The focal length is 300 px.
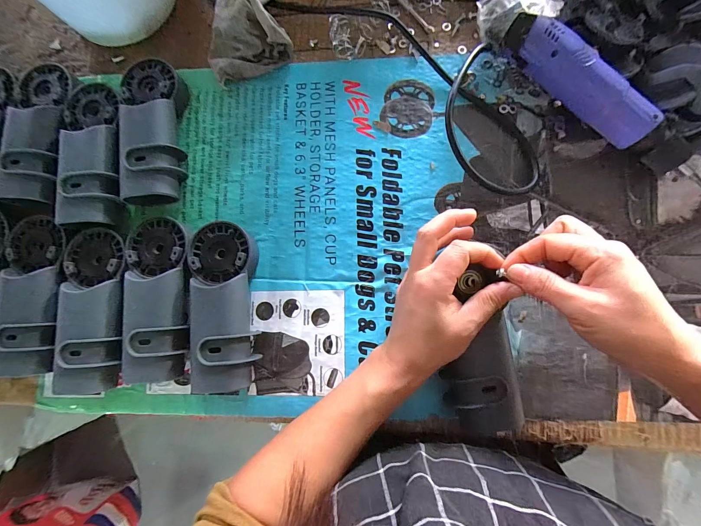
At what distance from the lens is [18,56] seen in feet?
1.218

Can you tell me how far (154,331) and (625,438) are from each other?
455 millimetres

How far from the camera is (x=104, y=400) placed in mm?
318

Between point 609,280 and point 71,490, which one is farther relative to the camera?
point 71,490

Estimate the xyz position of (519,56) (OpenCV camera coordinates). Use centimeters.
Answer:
(16.5, -20.2, 29.7)

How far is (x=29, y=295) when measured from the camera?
0.302 metres

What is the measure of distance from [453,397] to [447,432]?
0.129 feet

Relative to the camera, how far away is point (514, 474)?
0.695ft

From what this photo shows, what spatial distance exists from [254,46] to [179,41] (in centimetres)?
10.9

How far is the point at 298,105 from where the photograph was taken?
344mm

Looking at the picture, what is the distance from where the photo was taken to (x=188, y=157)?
0.341 meters

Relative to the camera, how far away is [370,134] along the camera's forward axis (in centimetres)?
33.3

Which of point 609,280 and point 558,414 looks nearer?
point 609,280

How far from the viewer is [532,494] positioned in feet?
0.625

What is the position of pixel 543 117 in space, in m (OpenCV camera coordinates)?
(0.206, -0.155, 0.324)

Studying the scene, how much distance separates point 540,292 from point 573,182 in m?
0.166

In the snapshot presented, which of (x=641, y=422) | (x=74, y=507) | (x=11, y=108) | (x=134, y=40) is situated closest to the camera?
(x=641, y=422)

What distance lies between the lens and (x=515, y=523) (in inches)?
6.66

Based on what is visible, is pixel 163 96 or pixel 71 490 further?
pixel 71 490

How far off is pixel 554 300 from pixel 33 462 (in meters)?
1.312

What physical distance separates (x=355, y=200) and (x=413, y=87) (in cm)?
14.3

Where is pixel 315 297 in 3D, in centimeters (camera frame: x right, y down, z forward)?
(-3.7, 3.7, 31.9)

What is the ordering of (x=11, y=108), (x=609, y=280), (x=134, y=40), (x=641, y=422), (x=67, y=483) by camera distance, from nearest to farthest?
(x=609, y=280) < (x=641, y=422) < (x=11, y=108) < (x=134, y=40) < (x=67, y=483)
